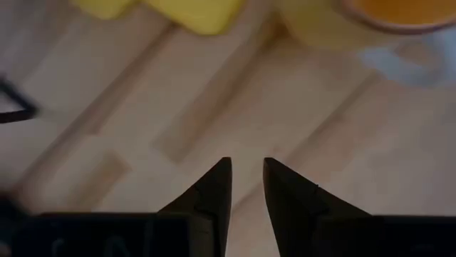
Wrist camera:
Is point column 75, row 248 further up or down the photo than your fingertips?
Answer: In the photo, point column 75, row 248 appears further down.
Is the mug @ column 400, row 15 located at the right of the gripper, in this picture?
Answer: Yes
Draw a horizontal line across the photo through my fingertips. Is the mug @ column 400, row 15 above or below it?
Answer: The mug @ column 400, row 15 appears above the fingertips in the photo.
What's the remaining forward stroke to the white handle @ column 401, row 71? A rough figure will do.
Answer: 9 centimeters forward.
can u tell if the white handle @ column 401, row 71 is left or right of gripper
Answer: Confirmed: right.
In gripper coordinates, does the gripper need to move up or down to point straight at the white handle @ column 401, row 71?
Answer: Go up.
